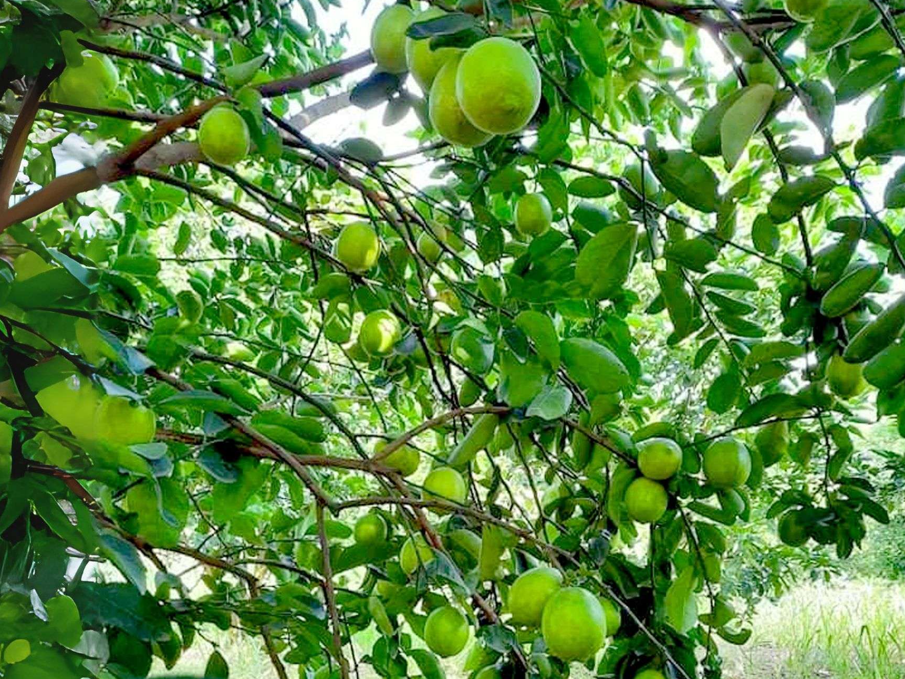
[request] gripper aperture needed for the unripe lime at (498, 84)?
[reply] 0.046m
[request] Work out how long the cluster of limes at (461, 78) is.
[reply] 0.103m
[request] So how far away from us is the unripe lime at (498, 84) in this picture?
[reply] 0.573m
